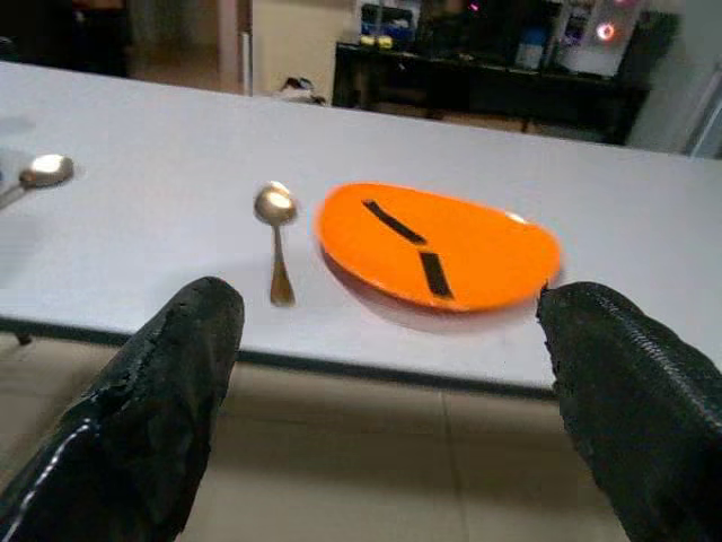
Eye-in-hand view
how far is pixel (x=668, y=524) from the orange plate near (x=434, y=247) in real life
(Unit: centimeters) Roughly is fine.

34 cm

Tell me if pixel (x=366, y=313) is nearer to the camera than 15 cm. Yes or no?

no

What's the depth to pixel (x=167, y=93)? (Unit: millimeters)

803 mm

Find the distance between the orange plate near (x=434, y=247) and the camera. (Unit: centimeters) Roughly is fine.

39 cm

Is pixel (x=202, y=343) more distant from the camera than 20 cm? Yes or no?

no

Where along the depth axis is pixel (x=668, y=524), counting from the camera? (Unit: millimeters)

64 mm

